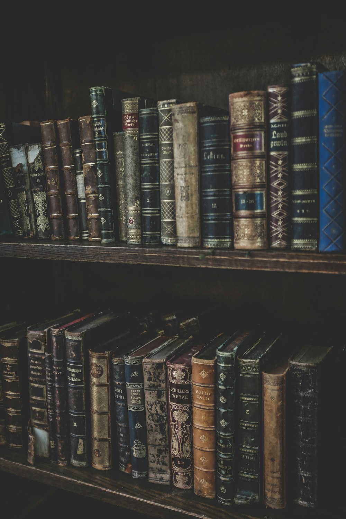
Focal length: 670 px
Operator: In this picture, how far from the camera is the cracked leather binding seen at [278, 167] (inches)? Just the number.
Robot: 29.4
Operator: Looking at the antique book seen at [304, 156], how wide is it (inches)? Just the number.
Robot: 1.1
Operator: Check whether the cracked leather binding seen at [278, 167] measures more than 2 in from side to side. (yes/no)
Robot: No
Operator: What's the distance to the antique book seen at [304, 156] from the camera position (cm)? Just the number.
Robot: 72.9
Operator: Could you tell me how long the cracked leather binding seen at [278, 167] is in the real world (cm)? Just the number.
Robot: 18.4
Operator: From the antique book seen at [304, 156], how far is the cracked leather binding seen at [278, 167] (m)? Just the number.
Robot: 0.033
